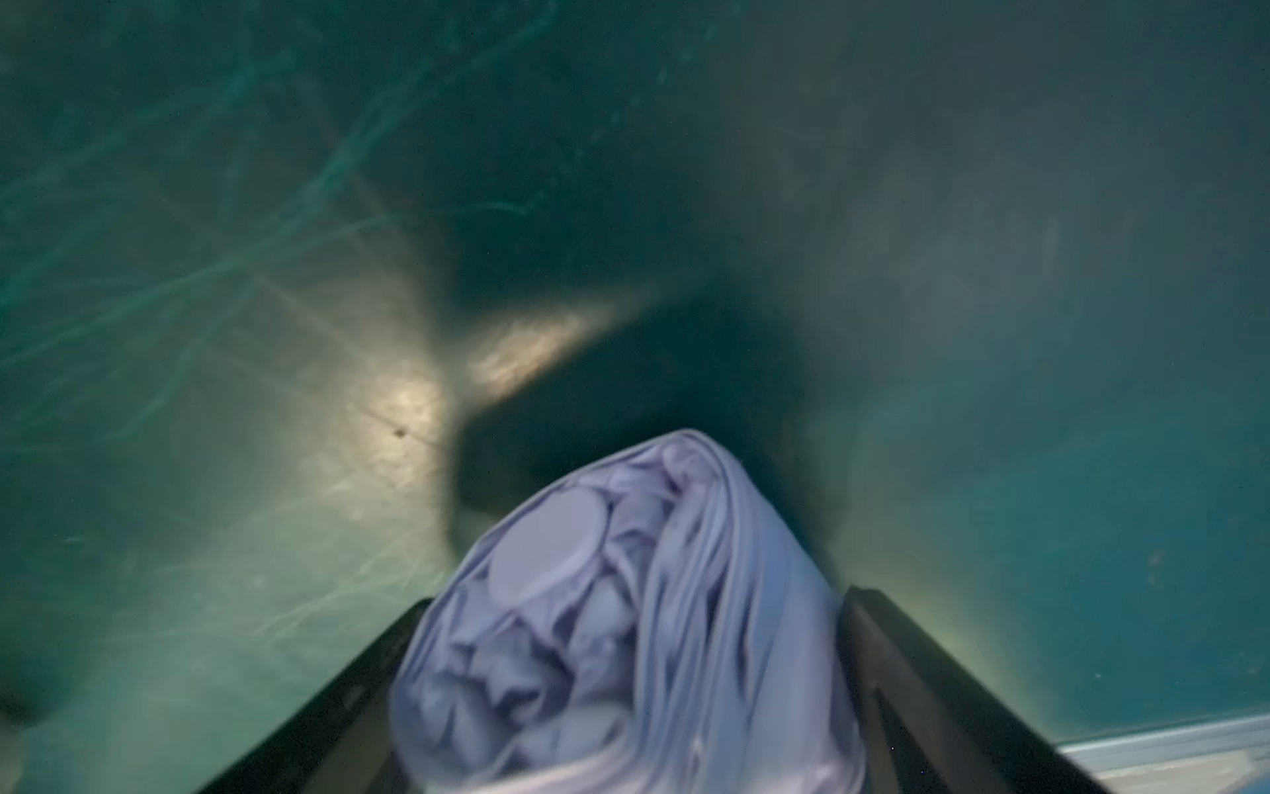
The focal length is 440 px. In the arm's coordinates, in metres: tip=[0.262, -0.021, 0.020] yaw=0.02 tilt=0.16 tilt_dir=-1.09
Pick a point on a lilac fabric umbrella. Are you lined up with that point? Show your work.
Lilac fabric umbrella: at (698, 693)
Where the gripper would land: (651, 575)
Error right in the image ≈ 0.004 m
Error up in the image ≈ 0.020 m, after correcting for the viewing angle (in raw pixels, the point is below the landing spot)
Image right, in the arm's axes = (cos(yaw), sin(yaw)) = (cos(0.02), sin(0.02)) = (1.000, 0.020)
Image up, in the arm's axes = (-sin(yaw), cos(yaw)) = (-0.020, 1.000)
Move = error right × image right + error up × image up = 0.004 × (1.000, 0.020) + 0.020 × (-0.020, 1.000) = (0.004, 0.020) m
Goal = tip + move = (0.262, -0.021) + (0.004, 0.020) = (0.266, -0.001) m
Length of the move = √(0.004² + 0.020²) = 0.02040 m
Lined up (within 0.02 m)? 0.02040 ≥ 0.02, so no
